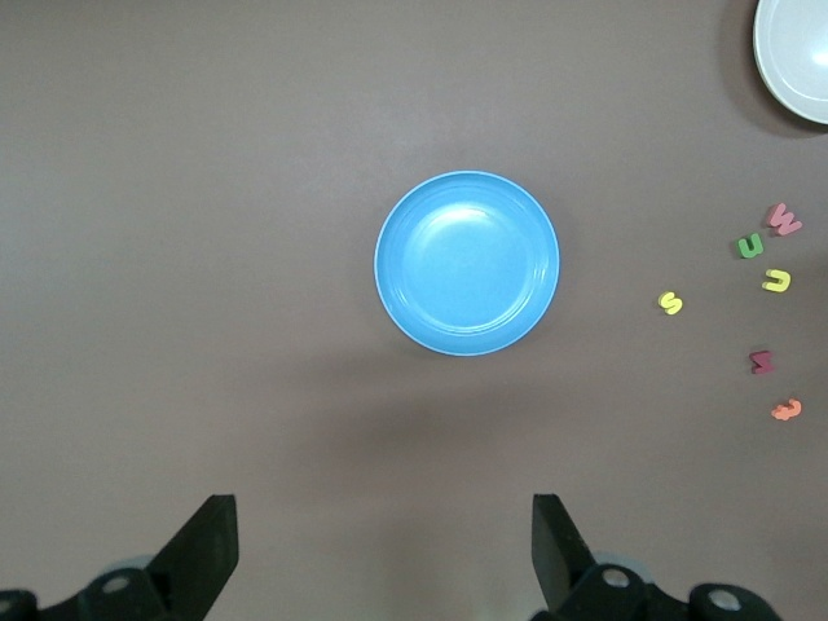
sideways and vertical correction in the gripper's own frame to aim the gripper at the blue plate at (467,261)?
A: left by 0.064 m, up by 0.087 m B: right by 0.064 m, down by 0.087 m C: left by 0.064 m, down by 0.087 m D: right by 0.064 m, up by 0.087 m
D
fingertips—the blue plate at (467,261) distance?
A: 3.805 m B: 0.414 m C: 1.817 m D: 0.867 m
B
